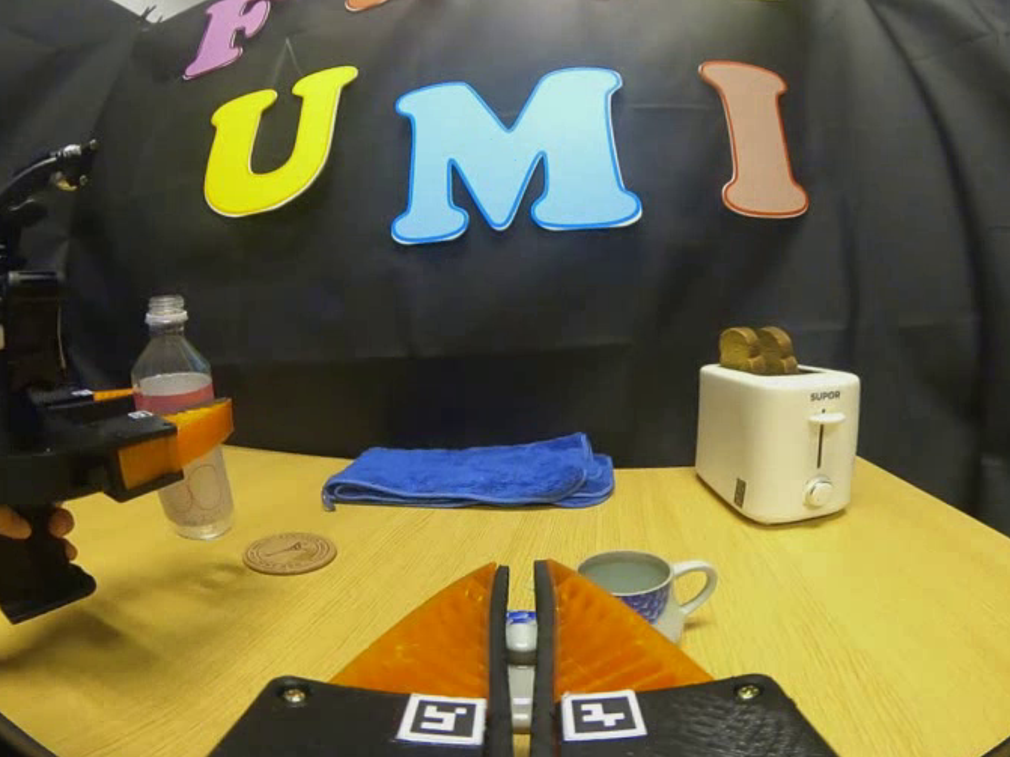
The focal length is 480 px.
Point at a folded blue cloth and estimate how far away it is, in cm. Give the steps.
Position in the image: (468, 470)
Edges: (340, 471), (613, 470)
Size in pixels = √((613 − 340)² + (471 − 470)²) = 273 px
True size ≈ 34.5 cm
Depth = focal length × true size ÷ size in pixels = 480 × 34.5 ÷ 273 = 60.7 cm
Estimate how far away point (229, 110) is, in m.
0.669
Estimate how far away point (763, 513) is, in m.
0.400
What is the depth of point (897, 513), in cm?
35.9
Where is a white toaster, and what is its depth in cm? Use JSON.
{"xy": [777, 438], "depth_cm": 39.2}
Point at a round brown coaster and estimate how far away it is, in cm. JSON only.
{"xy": [289, 553], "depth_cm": 37.8}
